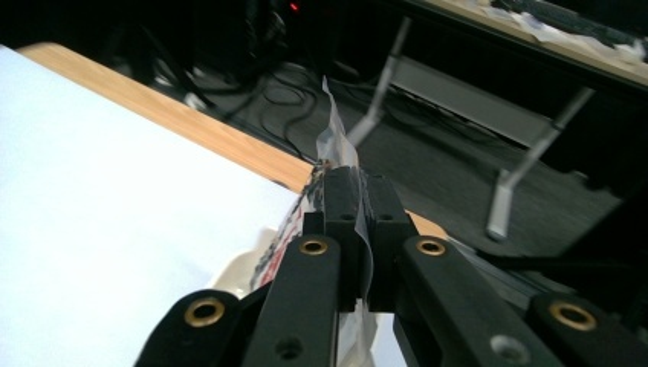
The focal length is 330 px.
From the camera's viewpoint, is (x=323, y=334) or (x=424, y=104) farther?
(x=424, y=104)

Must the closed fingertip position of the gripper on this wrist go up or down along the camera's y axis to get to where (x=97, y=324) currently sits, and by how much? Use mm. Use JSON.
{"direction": "down", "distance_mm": 122}

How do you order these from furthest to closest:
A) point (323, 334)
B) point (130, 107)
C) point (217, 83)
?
point (217, 83), point (130, 107), point (323, 334)

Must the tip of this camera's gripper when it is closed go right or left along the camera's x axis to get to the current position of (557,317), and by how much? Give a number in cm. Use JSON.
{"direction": "right", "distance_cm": 3.0}

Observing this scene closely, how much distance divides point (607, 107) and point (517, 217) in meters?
0.672

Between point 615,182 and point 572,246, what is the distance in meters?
0.913

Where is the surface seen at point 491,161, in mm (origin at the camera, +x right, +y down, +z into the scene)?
(863, -113, 1701)

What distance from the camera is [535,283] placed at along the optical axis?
46.58 inches

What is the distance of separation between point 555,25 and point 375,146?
81.6 cm

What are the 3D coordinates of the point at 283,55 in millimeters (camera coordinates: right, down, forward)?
(-226, -724, 1886)

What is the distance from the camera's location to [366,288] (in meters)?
0.080

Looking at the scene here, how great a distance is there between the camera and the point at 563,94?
1.331 meters

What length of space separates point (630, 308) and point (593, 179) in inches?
39.65

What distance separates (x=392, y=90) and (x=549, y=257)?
1240 mm

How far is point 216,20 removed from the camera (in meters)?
1.486

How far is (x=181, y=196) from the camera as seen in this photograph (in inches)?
16.28

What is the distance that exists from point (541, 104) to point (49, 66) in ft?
5.305

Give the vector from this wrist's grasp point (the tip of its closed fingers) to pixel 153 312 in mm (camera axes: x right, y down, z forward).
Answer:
(-171, 117, 203)

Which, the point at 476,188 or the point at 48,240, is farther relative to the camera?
the point at 476,188

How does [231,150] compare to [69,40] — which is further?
[69,40]

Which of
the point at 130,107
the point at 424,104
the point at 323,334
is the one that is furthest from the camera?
the point at 424,104

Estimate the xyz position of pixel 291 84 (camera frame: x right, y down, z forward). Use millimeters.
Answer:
(-177, -542, 1832)

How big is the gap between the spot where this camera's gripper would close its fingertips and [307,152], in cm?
137.7

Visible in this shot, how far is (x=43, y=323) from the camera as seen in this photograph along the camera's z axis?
292 mm

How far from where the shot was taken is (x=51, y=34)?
121.1 centimetres

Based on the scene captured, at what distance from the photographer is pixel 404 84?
1578 millimetres

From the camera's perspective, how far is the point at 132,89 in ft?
1.874
